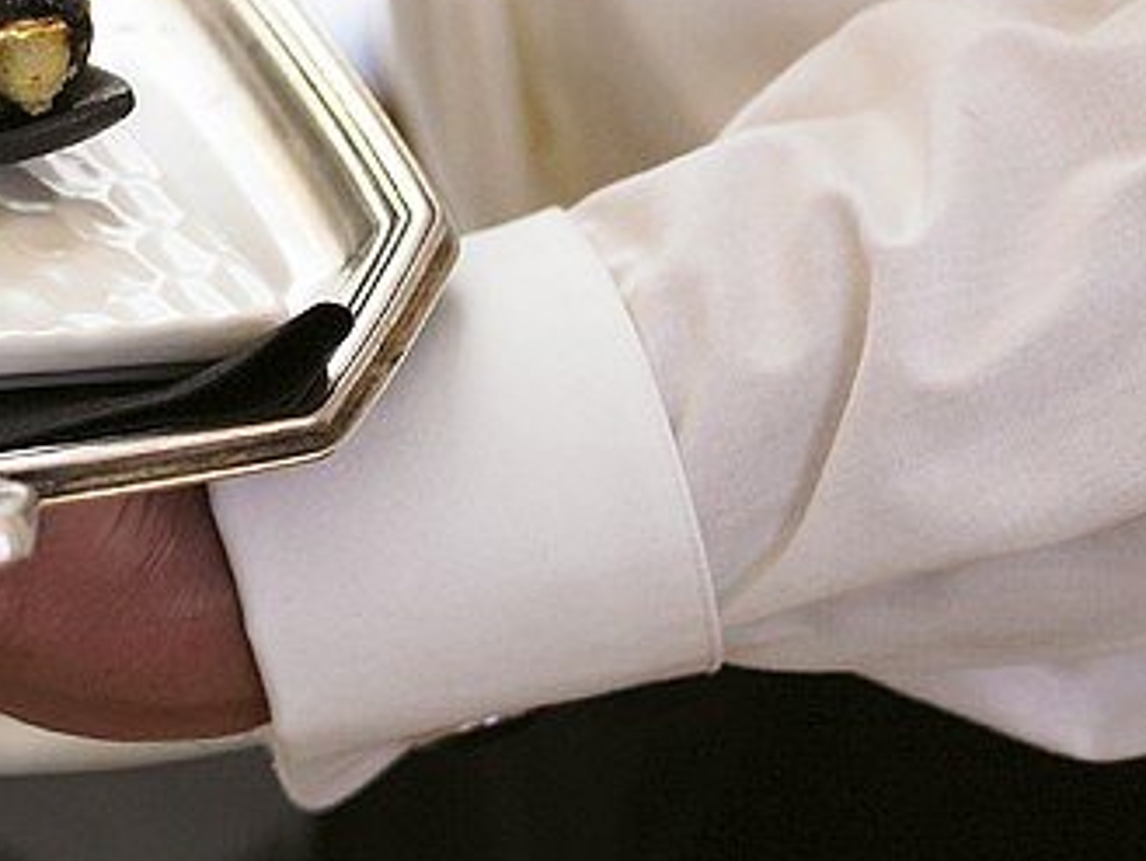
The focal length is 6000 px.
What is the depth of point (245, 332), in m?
1.063
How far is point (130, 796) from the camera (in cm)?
152.4
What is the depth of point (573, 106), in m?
1.423
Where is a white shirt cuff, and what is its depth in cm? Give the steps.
Position in the image: (471, 528)
Edges: (290, 782), (625, 315)
Size in the image = sqrt((625 - 290)^2 + (782 - 315)^2) = 575 px
Actual size: about 11.2 cm
Distance = focal length * actual size / size in the image = 6000 * 11.2 / 575 = 116.9 cm
